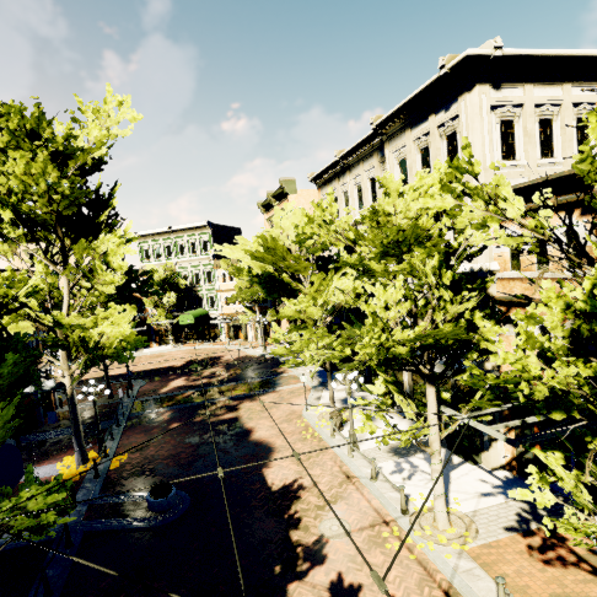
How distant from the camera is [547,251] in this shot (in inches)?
485

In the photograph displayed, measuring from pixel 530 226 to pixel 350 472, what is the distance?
464 inches

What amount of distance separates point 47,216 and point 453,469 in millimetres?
17905

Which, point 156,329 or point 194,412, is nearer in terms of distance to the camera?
point 194,412

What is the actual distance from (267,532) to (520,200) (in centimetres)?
1156

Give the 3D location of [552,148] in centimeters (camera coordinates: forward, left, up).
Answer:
(1475, -890, 532)

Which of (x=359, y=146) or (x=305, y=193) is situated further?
(x=305, y=193)

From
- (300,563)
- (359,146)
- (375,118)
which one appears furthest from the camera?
(359,146)

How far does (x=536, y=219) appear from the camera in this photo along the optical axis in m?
7.25

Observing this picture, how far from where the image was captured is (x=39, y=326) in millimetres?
15561

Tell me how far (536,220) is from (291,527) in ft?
36.4

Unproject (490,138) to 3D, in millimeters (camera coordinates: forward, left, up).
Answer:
(13749, -6351, 5352)

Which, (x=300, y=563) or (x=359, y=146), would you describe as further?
(x=359, y=146)

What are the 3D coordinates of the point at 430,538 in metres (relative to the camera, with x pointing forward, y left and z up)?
(11.48, -3.69, -6.83)

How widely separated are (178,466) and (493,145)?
1770 cm

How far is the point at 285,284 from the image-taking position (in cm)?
1935

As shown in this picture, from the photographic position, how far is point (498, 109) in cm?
1386

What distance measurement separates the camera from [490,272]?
1379 centimetres

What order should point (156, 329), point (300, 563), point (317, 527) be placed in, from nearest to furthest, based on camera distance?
1. point (300, 563)
2. point (317, 527)
3. point (156, 329)

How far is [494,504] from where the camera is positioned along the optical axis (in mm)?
12887

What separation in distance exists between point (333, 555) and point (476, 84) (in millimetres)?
15335

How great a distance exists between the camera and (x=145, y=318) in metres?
47.1

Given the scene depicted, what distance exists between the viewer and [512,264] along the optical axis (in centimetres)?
1356
